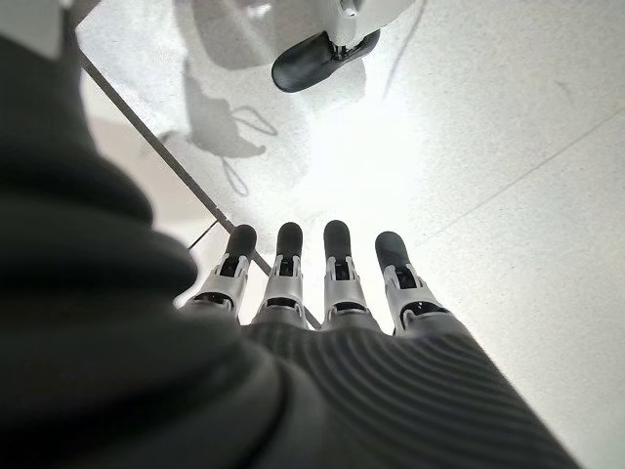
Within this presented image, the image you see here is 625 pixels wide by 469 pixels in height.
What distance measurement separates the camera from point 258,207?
0.587 meters

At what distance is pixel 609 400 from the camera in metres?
0.662

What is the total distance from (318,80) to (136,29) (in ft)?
1.014

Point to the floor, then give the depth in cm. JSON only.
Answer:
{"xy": [470, 126], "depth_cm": 57.1}

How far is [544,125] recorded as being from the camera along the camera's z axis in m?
0.573

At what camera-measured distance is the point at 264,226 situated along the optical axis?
595mm

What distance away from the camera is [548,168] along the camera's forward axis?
592 millimetres

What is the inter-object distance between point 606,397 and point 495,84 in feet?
2.256

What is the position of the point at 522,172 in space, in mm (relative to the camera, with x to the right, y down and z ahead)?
(433, -81, 595)

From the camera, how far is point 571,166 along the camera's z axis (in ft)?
1.941

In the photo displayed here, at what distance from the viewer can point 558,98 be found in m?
0.562

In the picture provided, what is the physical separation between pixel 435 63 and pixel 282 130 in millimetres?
282

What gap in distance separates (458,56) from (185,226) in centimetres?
52.8

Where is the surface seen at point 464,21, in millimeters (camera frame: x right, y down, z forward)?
(286, -322, 527)

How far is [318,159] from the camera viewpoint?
22.61 inches
